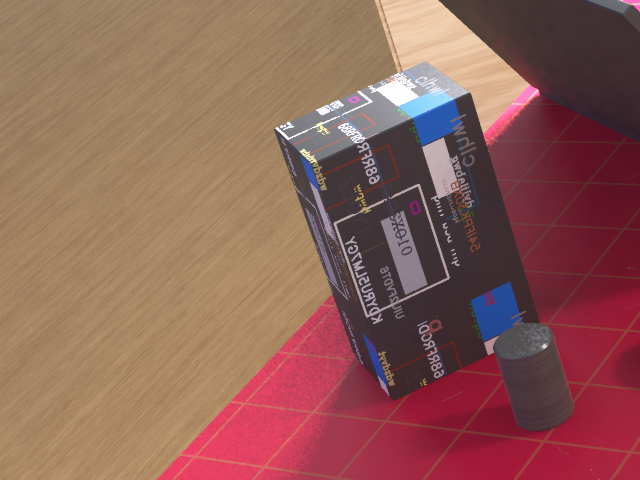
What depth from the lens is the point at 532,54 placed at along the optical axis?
4.385ft

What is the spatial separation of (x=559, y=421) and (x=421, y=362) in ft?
0.350

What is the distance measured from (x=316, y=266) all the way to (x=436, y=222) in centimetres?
203.1

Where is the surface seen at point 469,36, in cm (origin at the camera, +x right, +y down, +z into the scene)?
(19.3, -26.3, 250.5)

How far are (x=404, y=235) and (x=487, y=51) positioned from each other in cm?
142.6

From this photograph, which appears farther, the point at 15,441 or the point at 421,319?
the point at 15,441

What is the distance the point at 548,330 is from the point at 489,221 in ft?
0.297

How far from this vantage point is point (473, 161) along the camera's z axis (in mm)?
1118

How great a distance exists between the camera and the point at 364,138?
42.96 inches

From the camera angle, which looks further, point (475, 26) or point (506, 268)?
point (475, 26)

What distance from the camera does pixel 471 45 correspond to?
8.238ft

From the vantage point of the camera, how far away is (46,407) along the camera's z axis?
302.5cm

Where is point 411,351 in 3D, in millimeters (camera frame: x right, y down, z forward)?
(54, 66, 1150)

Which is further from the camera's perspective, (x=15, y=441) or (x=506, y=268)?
(x=15, y=441)

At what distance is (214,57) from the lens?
409.3 centimetres

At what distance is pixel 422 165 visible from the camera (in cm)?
110.8

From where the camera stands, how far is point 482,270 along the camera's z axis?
1146 millimetres

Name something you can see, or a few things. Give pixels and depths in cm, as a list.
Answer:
- box (409,226): 111.9 cm
